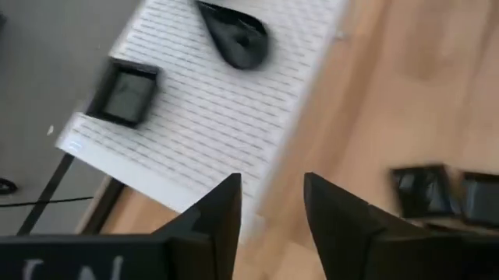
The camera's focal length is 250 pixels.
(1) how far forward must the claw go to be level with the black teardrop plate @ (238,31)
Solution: Looks like 16.0 cm.
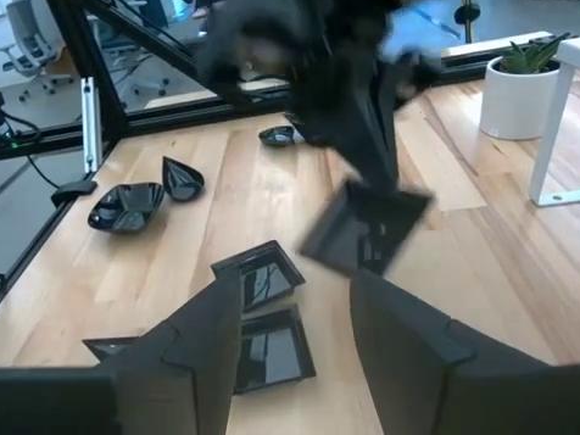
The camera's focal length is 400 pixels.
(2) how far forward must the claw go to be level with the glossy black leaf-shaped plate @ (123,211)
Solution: Looks like 31.9 cm.
